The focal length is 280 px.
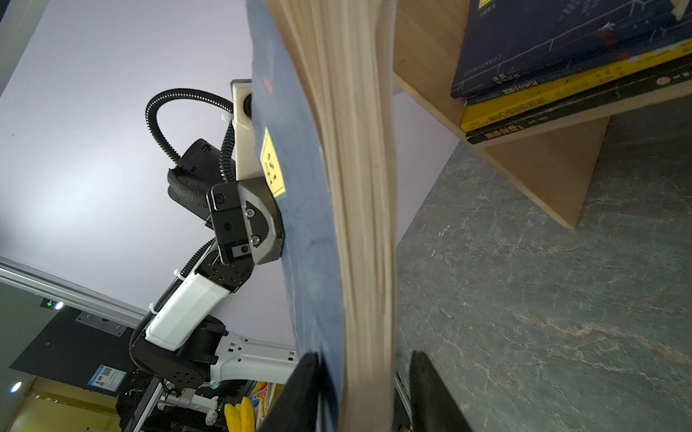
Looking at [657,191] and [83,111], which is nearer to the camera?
[657,191]

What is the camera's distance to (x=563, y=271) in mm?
373

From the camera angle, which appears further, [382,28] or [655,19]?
[655,19]

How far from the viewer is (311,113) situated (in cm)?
6.1

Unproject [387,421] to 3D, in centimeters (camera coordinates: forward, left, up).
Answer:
(7.3, -1.1, -5.0)

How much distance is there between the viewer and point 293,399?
7.1cm

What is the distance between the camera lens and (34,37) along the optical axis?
1.996 ft

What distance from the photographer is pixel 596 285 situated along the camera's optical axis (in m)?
0.331

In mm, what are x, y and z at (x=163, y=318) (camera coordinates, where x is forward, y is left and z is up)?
(413, 255, -135)

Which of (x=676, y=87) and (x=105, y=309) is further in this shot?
(x=105, y=309)

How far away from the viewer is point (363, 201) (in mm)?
64

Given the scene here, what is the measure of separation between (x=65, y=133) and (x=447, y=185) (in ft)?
2.933

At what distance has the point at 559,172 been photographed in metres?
0.375

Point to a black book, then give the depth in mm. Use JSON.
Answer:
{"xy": [606, 99], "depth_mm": 189}

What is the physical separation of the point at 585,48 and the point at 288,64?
0.229 meters

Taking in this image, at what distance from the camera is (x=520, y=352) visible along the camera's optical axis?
0.376 m

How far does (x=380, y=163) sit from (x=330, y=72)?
0.070 ft

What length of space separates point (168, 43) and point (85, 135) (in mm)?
267

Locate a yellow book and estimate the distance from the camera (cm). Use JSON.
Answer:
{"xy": [564, 94], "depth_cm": 20.8}
